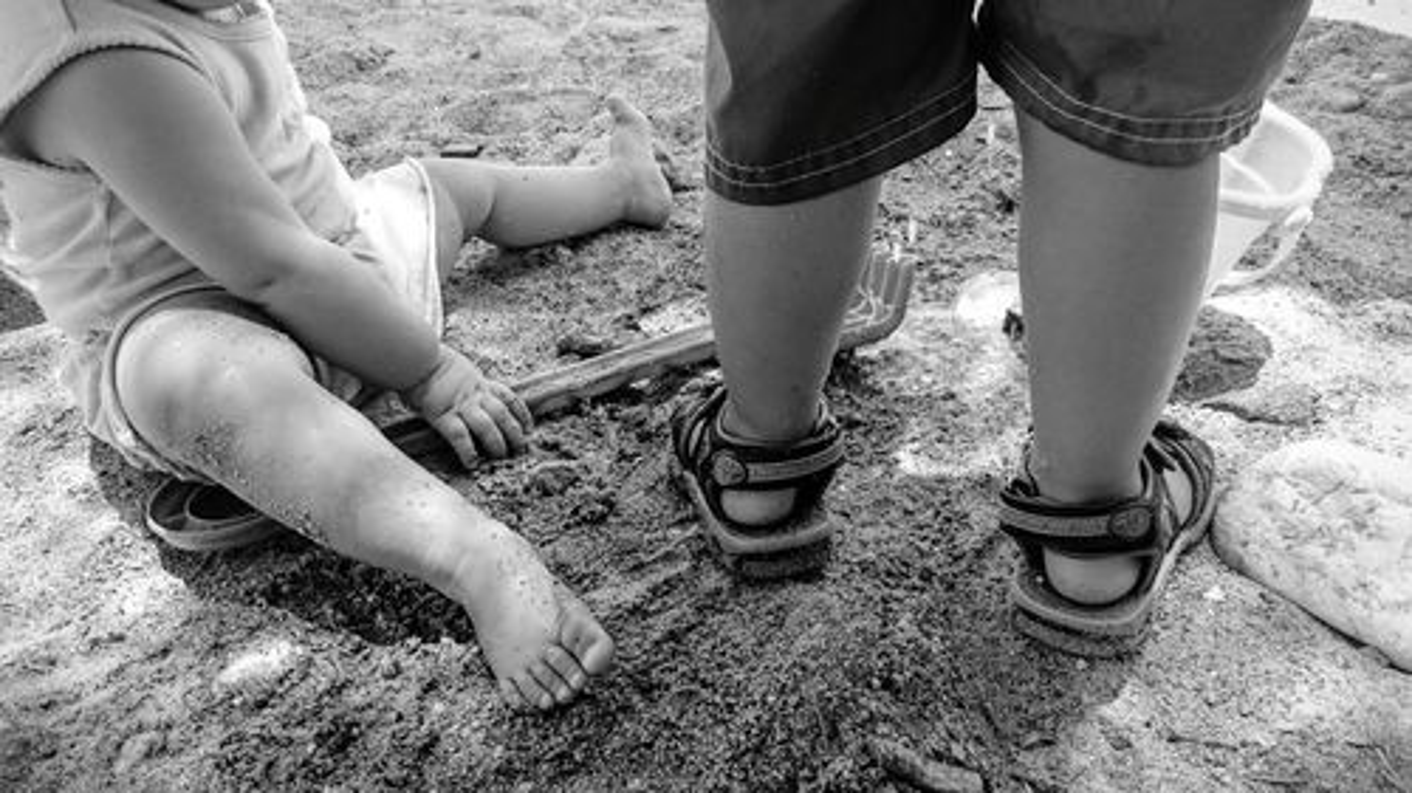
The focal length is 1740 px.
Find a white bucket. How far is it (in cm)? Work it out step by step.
Location: (1266, 198)
Opposite edges: (1227, 289), (1297, 119)
Size in the image = sqrt((1297 - 1227)^2 + (289 - 119)^2) = 184 px
Real size ≈ 12.1 cm
Distance from the camera = focal length * real size / size in the image = 1740 * 12.1 / 184 = 114.4 cm
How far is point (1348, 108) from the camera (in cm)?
142.5
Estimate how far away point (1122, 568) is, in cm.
94.5
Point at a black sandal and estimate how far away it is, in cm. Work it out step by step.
Location: (1108, 540)
Opposite edges: (1020, 630), (1210, 447)
Size in the image = sqrt((1210 - 1020)^2 + (630 - 447)^2) = 264 px
Real size ≈ 14.5 cm
Distance from the camera = focal length * real size / size in the image = 1740 * 14.5 / 264 = 95.6 cm
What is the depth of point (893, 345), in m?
1.216
